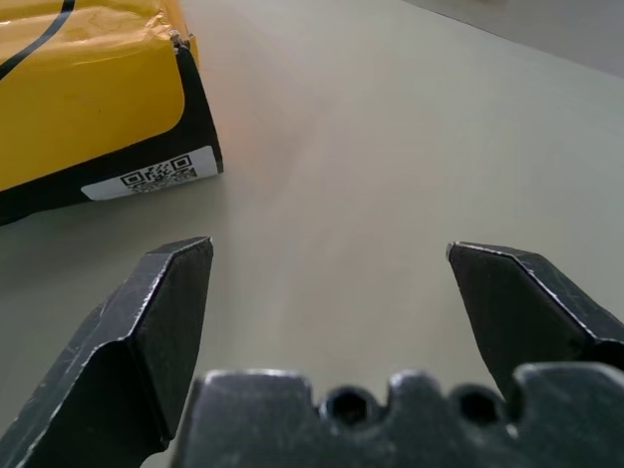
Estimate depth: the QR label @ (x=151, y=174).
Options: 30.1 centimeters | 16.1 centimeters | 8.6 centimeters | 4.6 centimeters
16.1 centimeters
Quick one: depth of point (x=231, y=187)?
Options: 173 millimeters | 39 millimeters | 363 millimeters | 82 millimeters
173 millimeters
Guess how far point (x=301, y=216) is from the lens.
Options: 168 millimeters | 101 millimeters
168 millimeters
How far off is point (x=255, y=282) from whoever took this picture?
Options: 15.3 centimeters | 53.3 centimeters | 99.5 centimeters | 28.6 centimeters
15.3 centimeters
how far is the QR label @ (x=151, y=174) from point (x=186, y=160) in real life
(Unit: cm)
1.6 centimeters.
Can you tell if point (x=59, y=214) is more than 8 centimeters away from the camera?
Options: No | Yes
Yes
